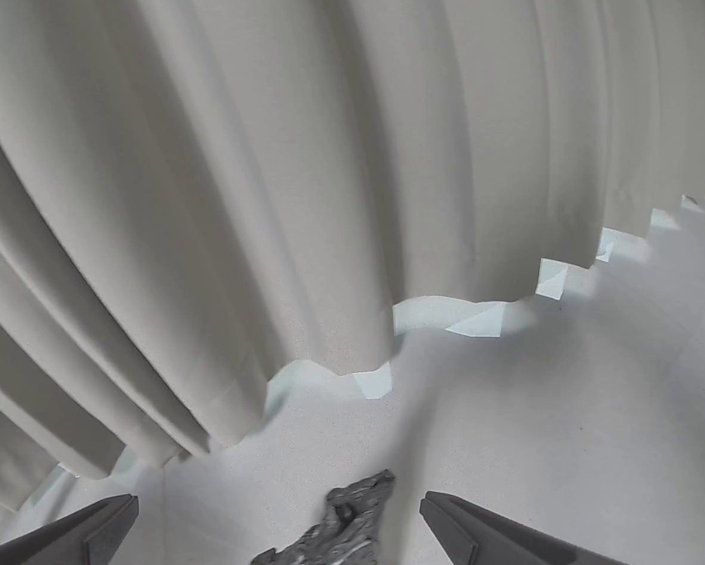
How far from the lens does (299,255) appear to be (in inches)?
11.73

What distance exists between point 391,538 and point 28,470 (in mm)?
556

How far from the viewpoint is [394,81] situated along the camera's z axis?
0.965 feet

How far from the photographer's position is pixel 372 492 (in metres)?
0.133

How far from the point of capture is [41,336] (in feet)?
0.576

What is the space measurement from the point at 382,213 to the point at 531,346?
0.281 m

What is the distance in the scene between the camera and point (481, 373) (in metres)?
0.400

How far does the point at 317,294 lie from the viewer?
0.321 metres

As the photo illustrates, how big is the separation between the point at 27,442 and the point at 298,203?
1.752ft

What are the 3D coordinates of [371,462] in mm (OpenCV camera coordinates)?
(30, 199, 315)

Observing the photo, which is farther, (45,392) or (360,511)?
(45,392)

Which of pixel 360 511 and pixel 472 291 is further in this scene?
pixel 472 291

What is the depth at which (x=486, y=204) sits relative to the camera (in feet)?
1.240

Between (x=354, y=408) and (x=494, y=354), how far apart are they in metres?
0.212

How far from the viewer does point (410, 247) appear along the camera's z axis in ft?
1.385

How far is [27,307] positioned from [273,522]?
0.326 m

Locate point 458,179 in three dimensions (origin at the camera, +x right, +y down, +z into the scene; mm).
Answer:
(126, -120, 364)

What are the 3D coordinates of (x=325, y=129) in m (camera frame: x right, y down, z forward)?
(-0.018, -0.128, 0.253)

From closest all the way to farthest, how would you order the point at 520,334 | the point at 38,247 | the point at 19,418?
the point at 38,247, the point at 19,418, the point at 520,334

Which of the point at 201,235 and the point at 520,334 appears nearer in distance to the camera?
the point at 201,235

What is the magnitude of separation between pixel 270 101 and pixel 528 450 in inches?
16.54

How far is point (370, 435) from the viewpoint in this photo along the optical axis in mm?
344

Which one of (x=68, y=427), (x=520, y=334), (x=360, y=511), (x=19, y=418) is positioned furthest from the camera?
(x=520, y=334)
